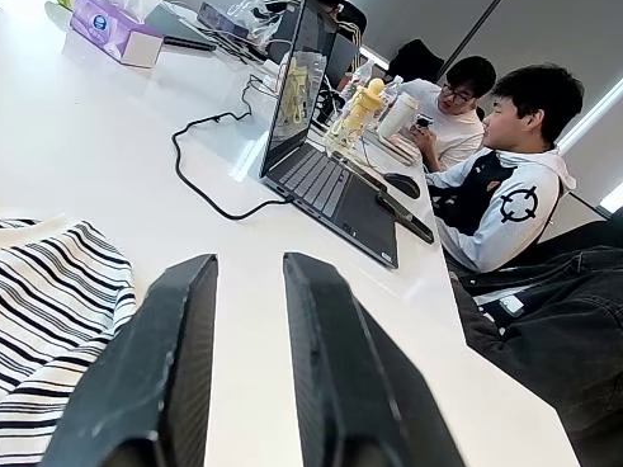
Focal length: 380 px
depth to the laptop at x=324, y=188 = 0.671 meters.
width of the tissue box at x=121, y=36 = 0.068 meters.
